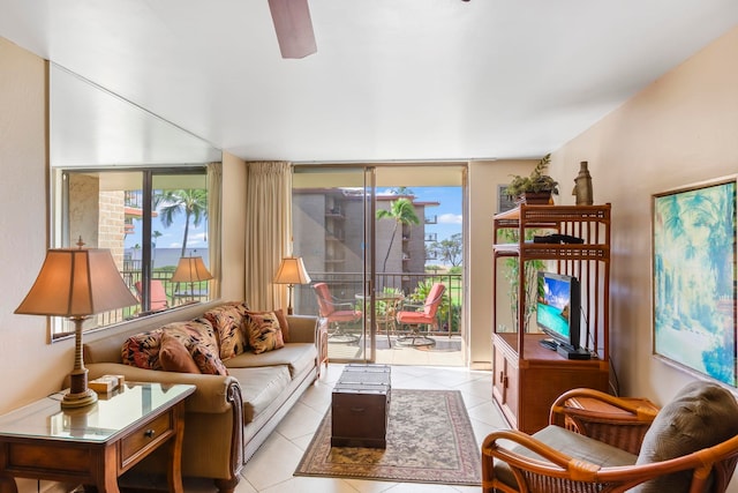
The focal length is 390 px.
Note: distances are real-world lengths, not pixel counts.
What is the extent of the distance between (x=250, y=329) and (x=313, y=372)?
2.48 ft

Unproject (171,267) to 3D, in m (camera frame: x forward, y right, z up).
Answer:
(3.34, -1.68, -0.18)

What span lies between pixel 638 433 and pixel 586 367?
0.64 meters

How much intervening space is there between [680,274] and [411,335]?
422cm

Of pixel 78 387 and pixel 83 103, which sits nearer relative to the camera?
pixel 78 387

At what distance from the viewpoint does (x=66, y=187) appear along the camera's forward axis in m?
2.32

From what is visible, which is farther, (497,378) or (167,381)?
(497,378)

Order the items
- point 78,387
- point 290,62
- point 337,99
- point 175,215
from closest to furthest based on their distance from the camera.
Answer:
1. point 78,387
2. point 290,62
3. point 337,99
4. point 175,215

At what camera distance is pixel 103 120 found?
263 centimetres

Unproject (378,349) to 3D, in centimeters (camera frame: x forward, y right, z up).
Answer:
(556, 14, -145)

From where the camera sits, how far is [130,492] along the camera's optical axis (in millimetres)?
2215

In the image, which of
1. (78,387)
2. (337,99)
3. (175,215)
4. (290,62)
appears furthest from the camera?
(175,215)

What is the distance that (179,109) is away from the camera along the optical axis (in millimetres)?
3000

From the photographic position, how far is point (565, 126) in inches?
132

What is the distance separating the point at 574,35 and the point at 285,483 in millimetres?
2895

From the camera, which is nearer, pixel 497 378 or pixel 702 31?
pixel 702 31

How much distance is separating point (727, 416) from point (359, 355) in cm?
383

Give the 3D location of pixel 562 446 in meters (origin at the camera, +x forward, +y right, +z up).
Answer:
(1.90, 0.93, -0.96)

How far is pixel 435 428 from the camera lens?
3.06m

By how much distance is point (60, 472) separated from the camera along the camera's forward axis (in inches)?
63.2

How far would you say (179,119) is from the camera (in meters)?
3.25

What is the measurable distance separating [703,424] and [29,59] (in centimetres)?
342

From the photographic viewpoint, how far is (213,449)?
218 centimetres
